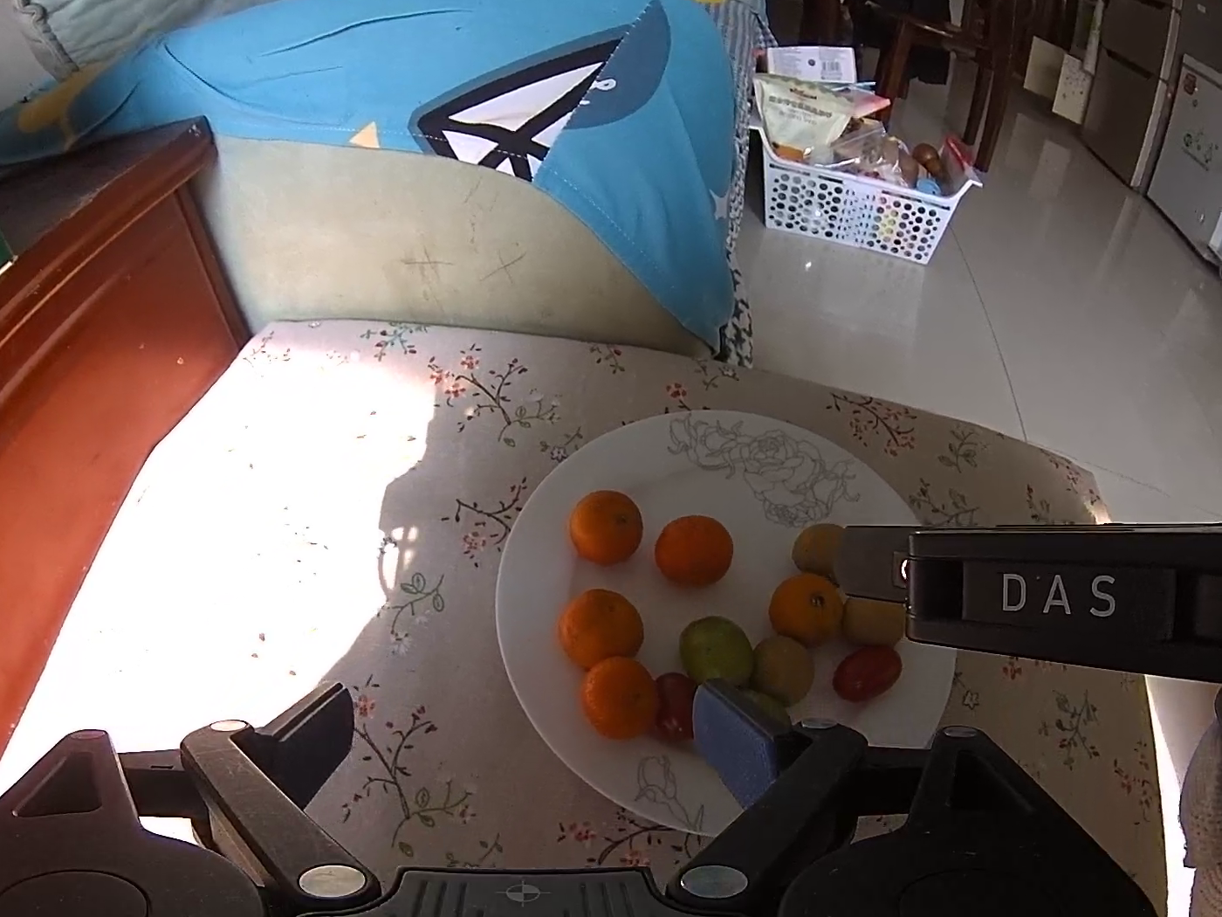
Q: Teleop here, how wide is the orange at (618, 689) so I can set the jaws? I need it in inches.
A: 1.1 inches
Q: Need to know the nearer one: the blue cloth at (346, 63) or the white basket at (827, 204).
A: the blue cloth
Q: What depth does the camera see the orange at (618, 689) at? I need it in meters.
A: 0.222 meters
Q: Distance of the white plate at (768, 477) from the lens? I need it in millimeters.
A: 302 millimeters
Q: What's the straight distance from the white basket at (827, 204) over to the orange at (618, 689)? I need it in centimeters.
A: 111.8 centimeters
